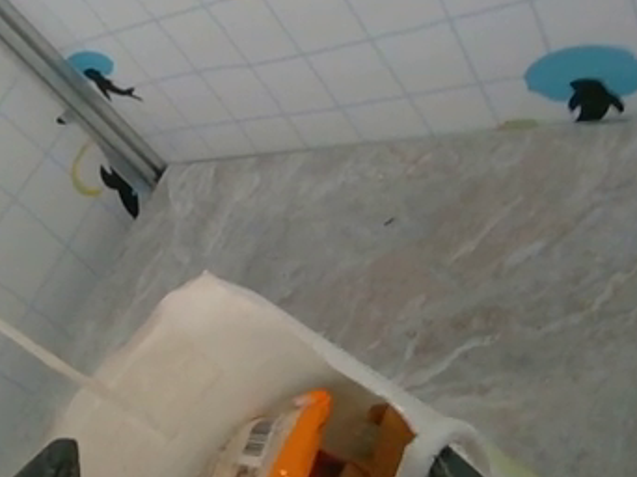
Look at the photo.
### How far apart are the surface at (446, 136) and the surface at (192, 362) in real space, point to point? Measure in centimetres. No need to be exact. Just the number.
45

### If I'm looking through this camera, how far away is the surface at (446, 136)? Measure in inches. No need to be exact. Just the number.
27

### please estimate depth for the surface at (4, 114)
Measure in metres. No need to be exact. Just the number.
0.82

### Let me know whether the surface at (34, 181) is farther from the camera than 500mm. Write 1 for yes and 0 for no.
1

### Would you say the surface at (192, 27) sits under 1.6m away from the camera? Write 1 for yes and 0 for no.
1

